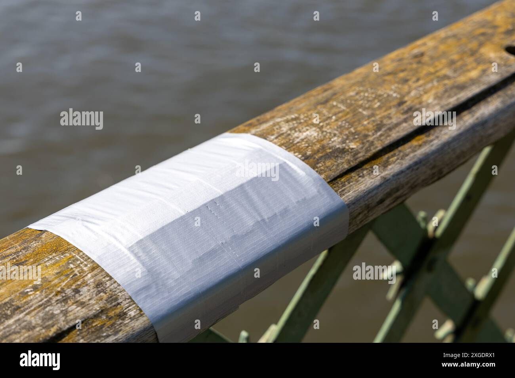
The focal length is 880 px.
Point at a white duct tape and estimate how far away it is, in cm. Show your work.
Location: (206, 228)
Endpoints: (29, 225), (340, 200)
Size in the image = sqrt((340 - 29)^2 + (225 - 200)^2) = 312 px
Actual size: about 20.7 cm
Distance = focal length * actual size / size in the image = 880 * 20.7 / 312 = 58.4 cm
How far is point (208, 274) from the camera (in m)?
0.563
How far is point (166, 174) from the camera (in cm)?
61.5
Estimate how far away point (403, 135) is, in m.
0.681
